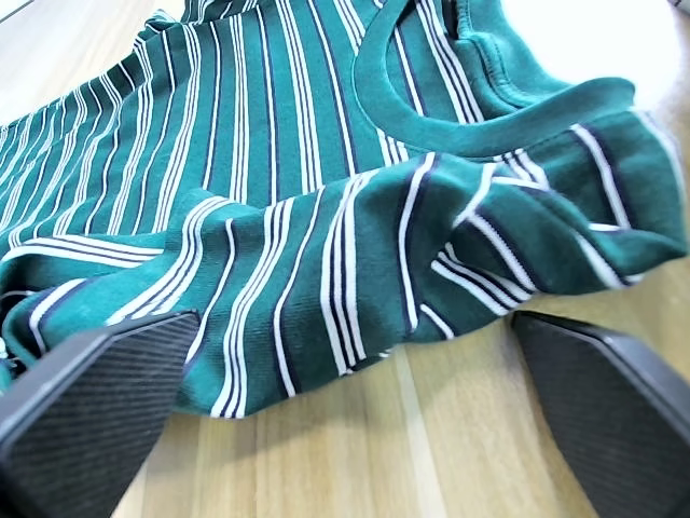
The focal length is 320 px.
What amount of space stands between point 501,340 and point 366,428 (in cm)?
4.8

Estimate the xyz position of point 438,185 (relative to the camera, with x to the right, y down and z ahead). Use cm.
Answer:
(2.2, -2.4, 8.2)

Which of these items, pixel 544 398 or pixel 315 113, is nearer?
pixel 544 398

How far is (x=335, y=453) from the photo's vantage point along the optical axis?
0.10 m

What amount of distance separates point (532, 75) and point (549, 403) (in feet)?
0.38

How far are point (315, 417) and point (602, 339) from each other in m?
0.08

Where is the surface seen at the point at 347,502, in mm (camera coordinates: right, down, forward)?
(-1, 62, 91)

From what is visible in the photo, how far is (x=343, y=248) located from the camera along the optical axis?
3.54 inches

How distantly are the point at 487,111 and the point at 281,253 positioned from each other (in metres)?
0.09

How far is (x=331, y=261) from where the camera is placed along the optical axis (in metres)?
0.09

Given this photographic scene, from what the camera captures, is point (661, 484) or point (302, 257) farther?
point (302, 257)

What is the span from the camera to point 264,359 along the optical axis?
0.10 metres

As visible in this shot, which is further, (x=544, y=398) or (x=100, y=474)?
(x=544, y=398)

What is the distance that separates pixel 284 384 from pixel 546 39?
0.16m

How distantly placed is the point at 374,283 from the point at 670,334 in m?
0.08

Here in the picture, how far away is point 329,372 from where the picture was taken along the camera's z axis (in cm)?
9.5

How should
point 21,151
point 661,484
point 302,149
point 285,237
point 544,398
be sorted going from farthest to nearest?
point 21,151 → point 302,149 → point 285,237 → point 544,398 → point 661,484

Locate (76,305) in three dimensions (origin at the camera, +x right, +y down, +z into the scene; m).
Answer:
(-0.083, 0.008, 0.099)

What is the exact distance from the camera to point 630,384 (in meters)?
0.06

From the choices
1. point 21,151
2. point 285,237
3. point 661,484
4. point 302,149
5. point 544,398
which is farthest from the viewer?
point 21,151

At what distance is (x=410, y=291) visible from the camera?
8.9 cm

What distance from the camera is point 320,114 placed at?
0.15m

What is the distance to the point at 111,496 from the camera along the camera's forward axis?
6.0 centimetres
